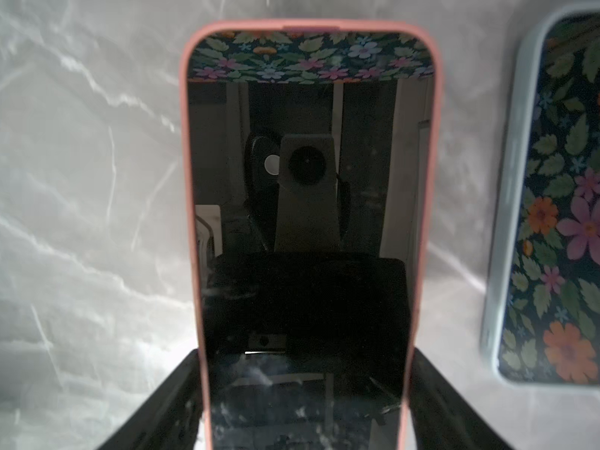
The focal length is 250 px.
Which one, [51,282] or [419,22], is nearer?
[419,22]

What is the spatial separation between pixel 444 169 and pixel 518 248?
4.7cm

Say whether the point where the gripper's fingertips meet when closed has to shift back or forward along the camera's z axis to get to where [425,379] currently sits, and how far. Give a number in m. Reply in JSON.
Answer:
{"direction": "back", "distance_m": 0.023}

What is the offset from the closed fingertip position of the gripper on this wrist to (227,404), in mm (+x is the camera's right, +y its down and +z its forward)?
(-25, 12, -4)

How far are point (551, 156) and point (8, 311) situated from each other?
0.914ft

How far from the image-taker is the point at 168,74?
0.373 ft

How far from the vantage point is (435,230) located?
4.69 inches

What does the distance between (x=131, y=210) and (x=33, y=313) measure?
0.082 m

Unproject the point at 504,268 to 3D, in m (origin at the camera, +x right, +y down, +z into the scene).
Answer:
(0.095, 0.019, 0.118)

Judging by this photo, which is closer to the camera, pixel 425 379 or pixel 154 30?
pixel 425 379

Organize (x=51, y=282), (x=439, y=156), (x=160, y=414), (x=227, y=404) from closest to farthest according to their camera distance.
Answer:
1. (x=160, y=414)
2. (x=227, y=404)
3. (x=439, y=156)
4. (x=51, y=282)

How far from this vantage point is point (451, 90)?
0.108m

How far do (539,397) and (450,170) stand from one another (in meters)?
0.121

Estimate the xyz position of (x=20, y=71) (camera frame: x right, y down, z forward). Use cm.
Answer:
(-13.3, -6.8, 11.8)

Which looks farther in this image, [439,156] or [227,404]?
[439,156]

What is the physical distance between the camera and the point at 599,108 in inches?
3.88

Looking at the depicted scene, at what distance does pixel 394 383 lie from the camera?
3.34 inches

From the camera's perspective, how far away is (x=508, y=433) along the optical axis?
0.445ft

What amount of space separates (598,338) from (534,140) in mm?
89

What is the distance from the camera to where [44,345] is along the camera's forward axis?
0.144 meters

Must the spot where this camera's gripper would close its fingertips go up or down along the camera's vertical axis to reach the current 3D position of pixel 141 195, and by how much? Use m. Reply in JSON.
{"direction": "up", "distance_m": 0.062}

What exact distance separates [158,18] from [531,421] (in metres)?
0.260

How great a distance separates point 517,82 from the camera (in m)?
0.104

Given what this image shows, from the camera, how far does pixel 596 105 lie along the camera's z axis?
9.9cm

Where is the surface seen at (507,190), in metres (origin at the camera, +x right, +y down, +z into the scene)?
(0.093, -0.015, 0.113)

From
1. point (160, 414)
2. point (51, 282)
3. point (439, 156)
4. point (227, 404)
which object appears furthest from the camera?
point (51, 282)

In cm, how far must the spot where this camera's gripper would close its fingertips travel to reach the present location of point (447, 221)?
8.9
